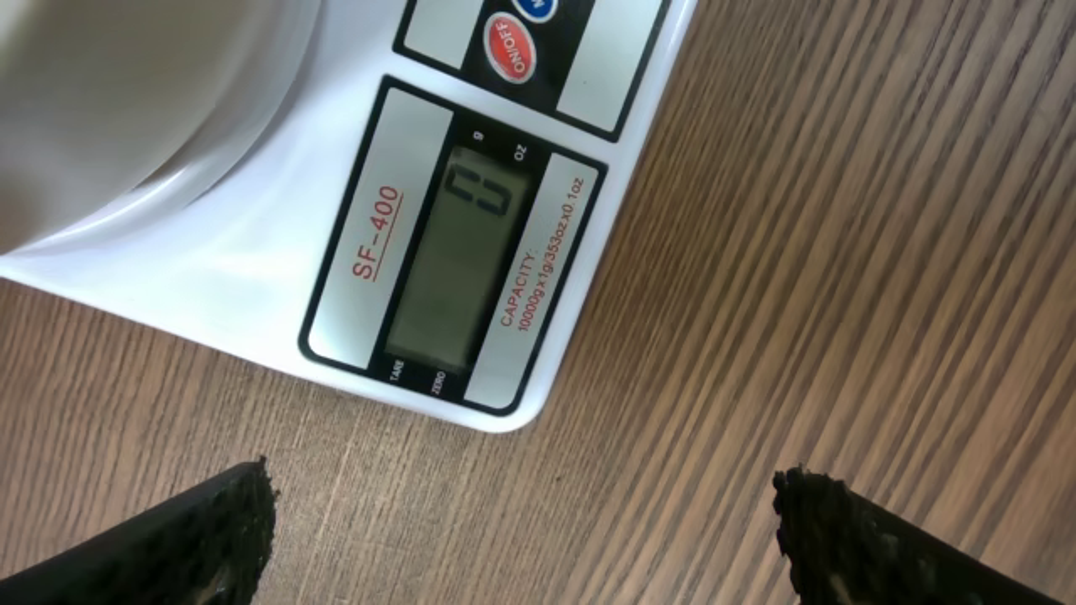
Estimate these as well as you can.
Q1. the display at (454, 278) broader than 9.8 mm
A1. Yes.

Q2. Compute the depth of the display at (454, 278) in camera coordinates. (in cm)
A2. Approximately 13 cm.

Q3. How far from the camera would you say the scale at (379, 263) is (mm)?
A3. Approximately 128 mm.

